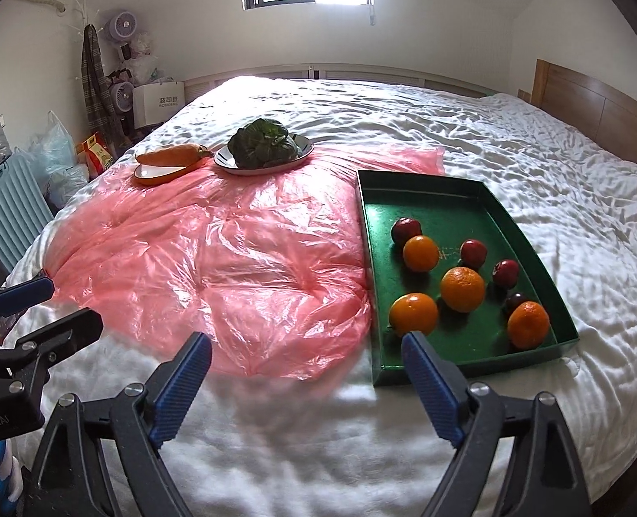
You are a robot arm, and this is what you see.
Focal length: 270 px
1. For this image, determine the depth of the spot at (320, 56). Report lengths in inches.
Around 61.3 inches
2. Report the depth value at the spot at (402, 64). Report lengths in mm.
Around 1524 millimetres
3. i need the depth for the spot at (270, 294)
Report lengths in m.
Around 0.239 metres
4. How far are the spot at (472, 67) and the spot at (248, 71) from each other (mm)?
Around 1744 millimetres
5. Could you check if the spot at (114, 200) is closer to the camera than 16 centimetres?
No
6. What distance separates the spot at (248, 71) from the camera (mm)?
Around 1644 millimetres
